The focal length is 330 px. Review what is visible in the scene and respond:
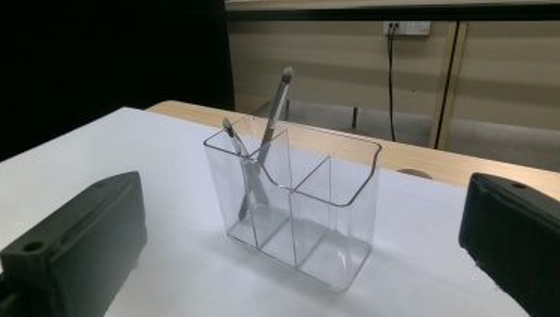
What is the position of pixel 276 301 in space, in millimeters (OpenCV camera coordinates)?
(-3, 108, 245)

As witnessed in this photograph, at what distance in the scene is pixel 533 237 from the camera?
2.74 inches

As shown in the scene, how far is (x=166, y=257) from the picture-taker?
0.959ft

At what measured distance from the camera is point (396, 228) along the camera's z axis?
29.9 centimetres

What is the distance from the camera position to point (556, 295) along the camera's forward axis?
0.215ft

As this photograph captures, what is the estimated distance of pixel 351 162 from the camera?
0.25 meters

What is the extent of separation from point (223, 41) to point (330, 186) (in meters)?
1.21

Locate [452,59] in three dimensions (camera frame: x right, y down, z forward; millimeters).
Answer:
(671, -387, 1275)

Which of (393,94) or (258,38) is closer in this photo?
(393,94)

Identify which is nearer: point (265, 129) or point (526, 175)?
point (265, 129)

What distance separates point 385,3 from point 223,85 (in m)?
0.73

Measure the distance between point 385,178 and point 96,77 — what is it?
3.723ft

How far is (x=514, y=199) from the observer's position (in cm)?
7.5

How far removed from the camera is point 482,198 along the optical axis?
0.271 ft

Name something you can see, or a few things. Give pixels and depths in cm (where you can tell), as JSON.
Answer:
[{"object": "organiser", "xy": [307, 207], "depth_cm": 22.0}, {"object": "shorter brush", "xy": [229, 132]}]

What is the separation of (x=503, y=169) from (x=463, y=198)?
11.3 centimetres

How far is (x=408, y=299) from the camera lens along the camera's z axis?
0.24 m

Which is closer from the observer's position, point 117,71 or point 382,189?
point 382,189
